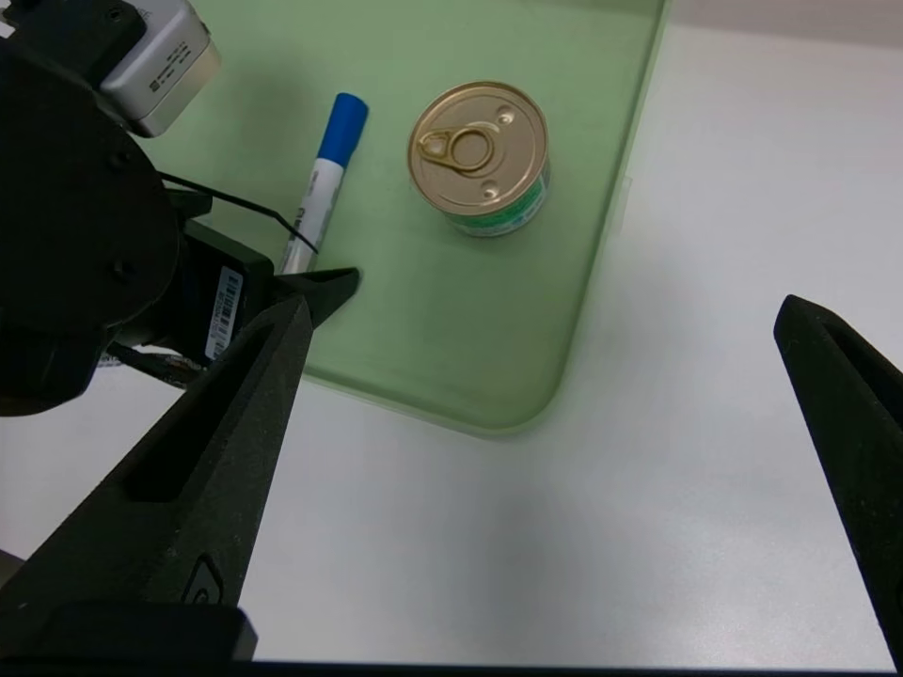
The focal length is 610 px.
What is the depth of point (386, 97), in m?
0.34
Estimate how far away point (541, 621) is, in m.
0.28
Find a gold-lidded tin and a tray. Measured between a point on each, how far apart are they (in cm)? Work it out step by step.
Gold-lidded tin: pixel (477, 142), depth ≈ 28.2 cm
Tray: pixel (443, 344), depth ≈ 30.6 cm
Gap in the image plane ≈ 9.5 cm
Depth gap = 30.6 - 28.2 = 2.4 cm
Total distance = sqrt(gap in the image plane^2 + depth gap^2) = sqrt(9.5^2 + 2.4^2) = 9.8 cm
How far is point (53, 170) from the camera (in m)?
0.15
